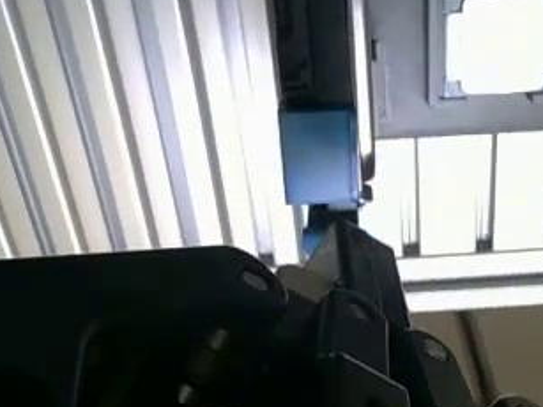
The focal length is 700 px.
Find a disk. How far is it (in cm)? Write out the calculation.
Location: (321, 158)
Endpoints: (318, 110), (324, 203)
Span in the image = sqrt((324 - 318)^2 + (203 - 110)^2) = 93 px
Physical span: about 2.6 cm
Distance = focal length * physical span / span in the image = 700 * 2.6 / 93 = 19.6 cm
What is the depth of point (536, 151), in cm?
35.0
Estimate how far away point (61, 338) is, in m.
0.08
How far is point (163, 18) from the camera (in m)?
0.32
